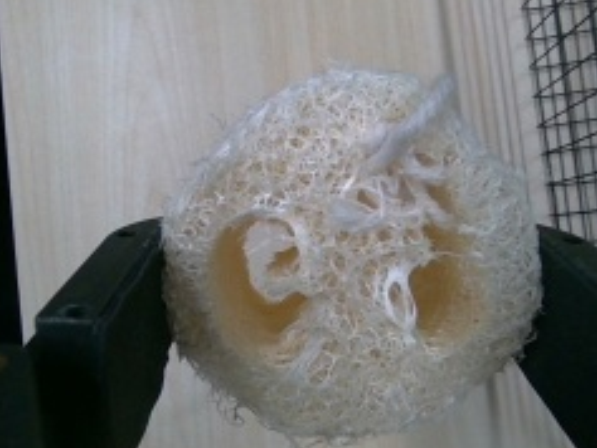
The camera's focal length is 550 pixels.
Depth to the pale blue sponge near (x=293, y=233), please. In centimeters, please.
not in frame
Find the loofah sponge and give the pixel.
(x=353, y=250)
